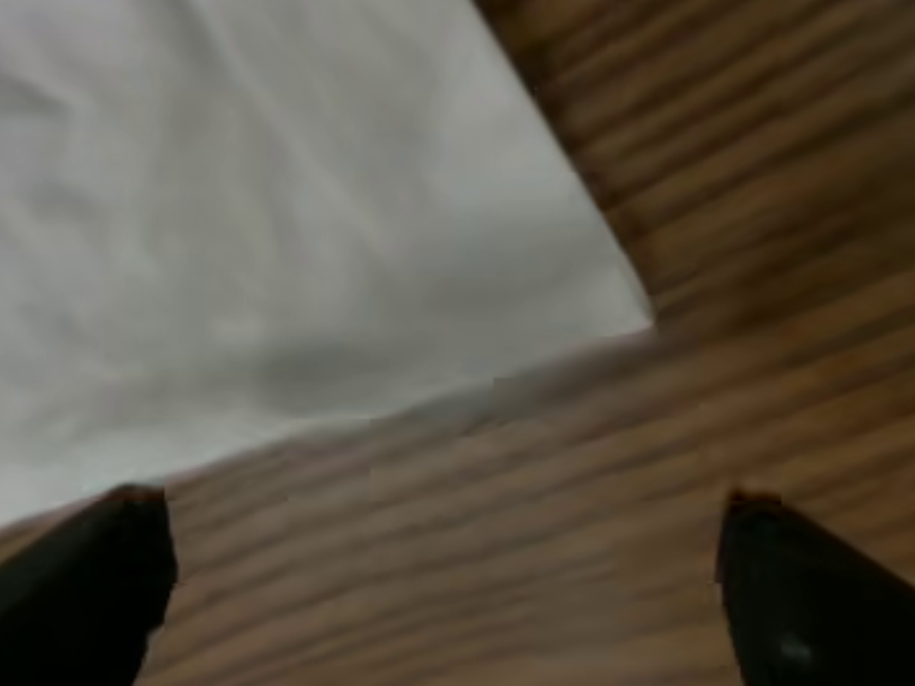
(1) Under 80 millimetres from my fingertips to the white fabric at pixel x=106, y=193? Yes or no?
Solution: yes
